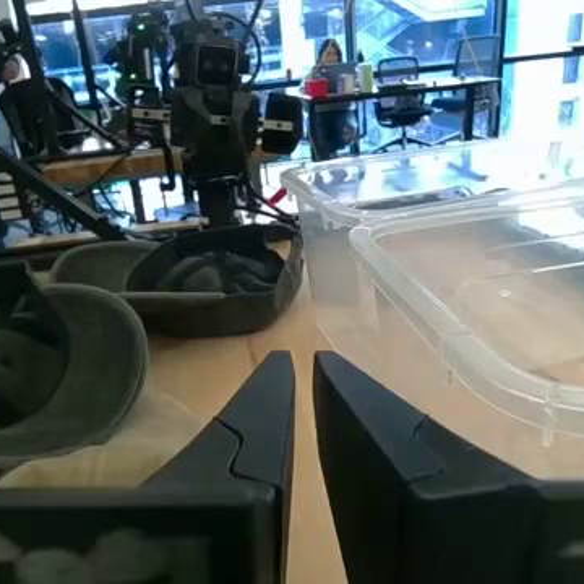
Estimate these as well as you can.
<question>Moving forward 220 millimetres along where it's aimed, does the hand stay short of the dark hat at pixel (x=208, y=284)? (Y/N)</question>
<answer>Y</answer>
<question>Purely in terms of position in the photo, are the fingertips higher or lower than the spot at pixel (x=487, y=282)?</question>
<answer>lower</answer>
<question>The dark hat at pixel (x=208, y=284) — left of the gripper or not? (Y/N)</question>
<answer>Y</answer>
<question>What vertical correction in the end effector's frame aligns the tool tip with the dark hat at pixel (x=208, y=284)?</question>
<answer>117 millimetres down</answer>
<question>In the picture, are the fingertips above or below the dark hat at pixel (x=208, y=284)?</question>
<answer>below</answer>
